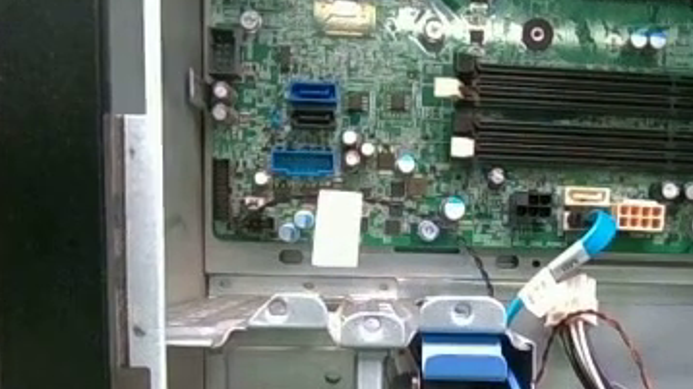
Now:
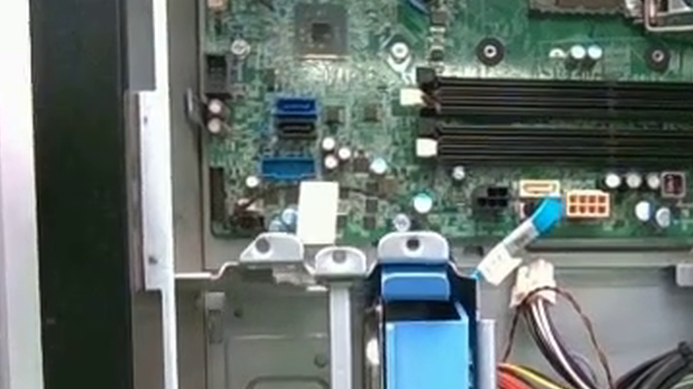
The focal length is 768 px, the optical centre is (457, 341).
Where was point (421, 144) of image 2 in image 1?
[456, 143]
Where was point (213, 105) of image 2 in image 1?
[219, 88]
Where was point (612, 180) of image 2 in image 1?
[669, 190]
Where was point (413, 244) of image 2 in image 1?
[462, 311]
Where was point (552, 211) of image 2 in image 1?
[606, 233]
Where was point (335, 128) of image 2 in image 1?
[358, 118]
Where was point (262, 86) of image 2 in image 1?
[275, 65]
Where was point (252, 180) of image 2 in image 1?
[261, 177]
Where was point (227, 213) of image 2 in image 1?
[232, 213]
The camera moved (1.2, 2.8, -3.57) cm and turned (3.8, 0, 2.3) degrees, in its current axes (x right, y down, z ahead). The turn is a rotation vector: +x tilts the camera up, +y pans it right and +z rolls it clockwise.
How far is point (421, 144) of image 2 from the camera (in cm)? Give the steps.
Same point in image 1: (456, 143)
Lens distortion: small
With the camera's turn undone = (456, 143) rotated by (-3.8, 0, -2.3) degrees = (449, 197)
Shift in y = 197 - 144 = 53 px
Pixels from centre = 197 - 341 = -144 px
Depth = (focal length * move down - pixels from centre * move ahead) / shift = (768 * 2.8 - (-144) * (-3.57)) / 53 = (2150.4 - 514.08) / 53 = 1636.32 / 53 = 30.9 cm
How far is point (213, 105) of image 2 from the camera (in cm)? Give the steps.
Same point in image 1: (219, 88)
Lens distortion: small
With the camera's turn undone = (219, 88) rotated by (-3.8, 0, -2.3) degrees = (215, 153)
Shift in y = 153 - 105 = 48 px
Pixels from centre = 153 - 341 = -188 px
Depth = (focal length * move down - pixels from centre * move ahead) / shift = (768 * 2.8 - (-188) * (-3.57)) / 48 = (2150.4 - 671.16) / 48 = 1479.24 / 48 = 30.8 cm
